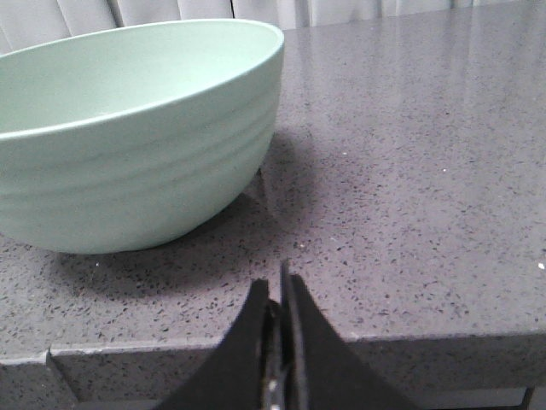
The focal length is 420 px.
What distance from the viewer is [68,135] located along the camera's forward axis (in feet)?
0.482

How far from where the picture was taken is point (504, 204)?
23.8cm

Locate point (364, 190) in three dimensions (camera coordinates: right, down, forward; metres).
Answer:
(0.060, -0.003, 0.268)

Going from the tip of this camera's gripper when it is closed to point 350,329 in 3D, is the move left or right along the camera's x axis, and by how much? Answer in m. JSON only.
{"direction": "right", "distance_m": 0.031}

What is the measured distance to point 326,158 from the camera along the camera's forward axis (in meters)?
0.312

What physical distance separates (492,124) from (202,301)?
0.849 ft

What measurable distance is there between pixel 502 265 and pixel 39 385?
22.2 cm

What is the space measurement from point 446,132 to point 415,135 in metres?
0.022

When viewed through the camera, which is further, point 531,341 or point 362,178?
point 362,178

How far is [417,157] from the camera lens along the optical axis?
0.296 m

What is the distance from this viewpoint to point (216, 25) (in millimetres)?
296

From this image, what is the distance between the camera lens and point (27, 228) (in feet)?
0.589

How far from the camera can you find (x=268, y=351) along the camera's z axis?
0.255ft

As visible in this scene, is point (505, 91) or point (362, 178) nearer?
point (362, 178)

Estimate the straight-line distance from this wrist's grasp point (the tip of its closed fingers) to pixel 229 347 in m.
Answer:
0.038

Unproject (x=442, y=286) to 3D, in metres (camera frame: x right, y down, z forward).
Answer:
(0.078, 0.042, 0.193)

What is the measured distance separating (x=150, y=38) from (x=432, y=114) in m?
0.233

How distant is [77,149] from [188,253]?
0.101m

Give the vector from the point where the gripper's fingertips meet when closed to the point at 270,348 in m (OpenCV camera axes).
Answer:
(-0.003, -0.002, -0.035)

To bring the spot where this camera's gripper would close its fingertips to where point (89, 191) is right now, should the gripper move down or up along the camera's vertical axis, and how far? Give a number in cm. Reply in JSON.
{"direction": "up", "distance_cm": 3.3}

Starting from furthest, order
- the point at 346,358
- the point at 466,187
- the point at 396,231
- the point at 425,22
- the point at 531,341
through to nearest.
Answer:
1. the point at 425,22
2. the point at 466,187
3. the point at 396,231
4. the point at 531,341
5. the point at 346,358

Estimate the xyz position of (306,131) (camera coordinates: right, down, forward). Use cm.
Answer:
(3.1, -5.4, 35.7)

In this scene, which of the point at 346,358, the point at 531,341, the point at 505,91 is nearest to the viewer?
the point at 346,358

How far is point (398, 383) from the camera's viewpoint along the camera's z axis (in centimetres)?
18.5

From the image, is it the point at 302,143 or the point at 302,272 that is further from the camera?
the point at 302,143

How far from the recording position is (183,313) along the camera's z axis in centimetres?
19.8

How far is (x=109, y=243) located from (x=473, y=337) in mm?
162
